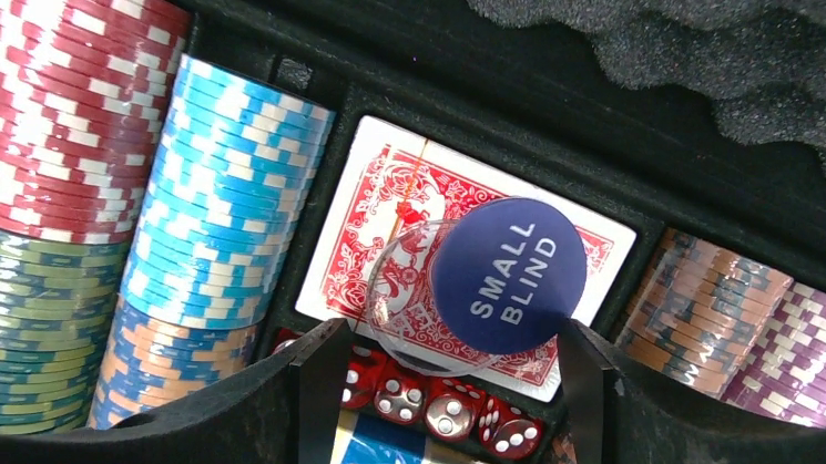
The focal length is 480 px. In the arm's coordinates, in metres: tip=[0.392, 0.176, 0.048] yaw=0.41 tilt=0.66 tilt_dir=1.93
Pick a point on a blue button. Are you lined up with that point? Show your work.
Blue button: pixel (510, 259)
Going straight down, the gripper lands at: (456, 329)
Offset right in the image: about 0.016 m
Offset up in the image: about 0.022 m
Image right, in the arm's axes = (cos(yaw), sin(yaw)) = (cos(0.41), sin(0.41)) = (0.917, 0.399)
Image up, in the arm's axes = (-sin(yaw), cos(yaw)) = (-0.399, 0.917)
Move = offset right * image right + offset up * image up = 0.016 * (0.917, 0.399) + 0.022 * (-0.399, 0.917) = (0.006, 0.027) m
Target = tip + move = (0.392, 0.176) + (0.006, 0.027) = (0.398, 0.203) m
Length of the move = sqrt(0.006^2 + 0.027^2) = 0.028 m
Lined up (within 0.02 m)? 0.028 >= 0.02, so no
